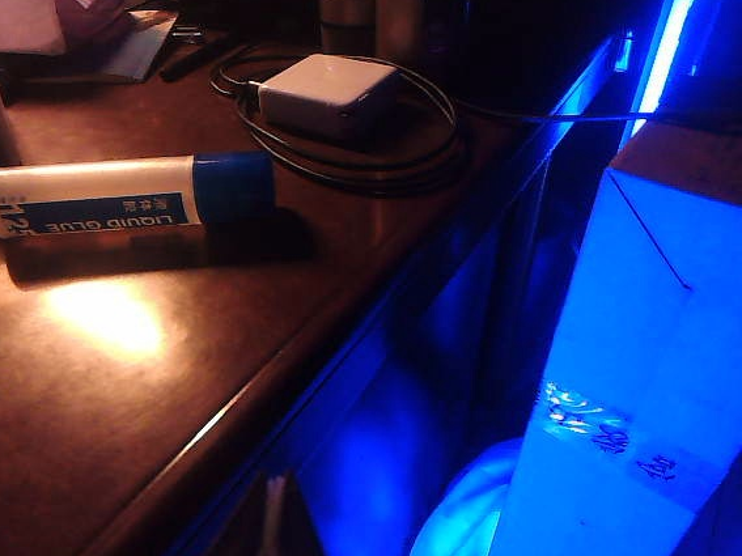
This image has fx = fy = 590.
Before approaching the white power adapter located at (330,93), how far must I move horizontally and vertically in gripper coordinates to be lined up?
right by 0.1 inches / down by 1.5 inches
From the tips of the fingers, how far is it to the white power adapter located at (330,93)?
13.6 inches
